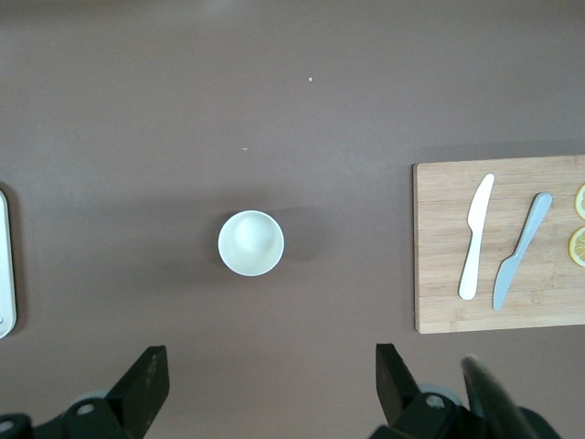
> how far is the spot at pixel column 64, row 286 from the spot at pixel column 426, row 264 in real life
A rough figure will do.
51 centimeters
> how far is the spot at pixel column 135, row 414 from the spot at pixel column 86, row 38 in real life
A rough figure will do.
51 centimeters
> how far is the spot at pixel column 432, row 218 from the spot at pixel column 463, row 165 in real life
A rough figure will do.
8 centimeters
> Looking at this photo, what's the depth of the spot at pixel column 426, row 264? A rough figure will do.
49 centimeters
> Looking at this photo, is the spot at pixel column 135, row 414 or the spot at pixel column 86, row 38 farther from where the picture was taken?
The spot at pixel column 86, row 38
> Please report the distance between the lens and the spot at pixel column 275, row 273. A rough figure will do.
50 centimeters
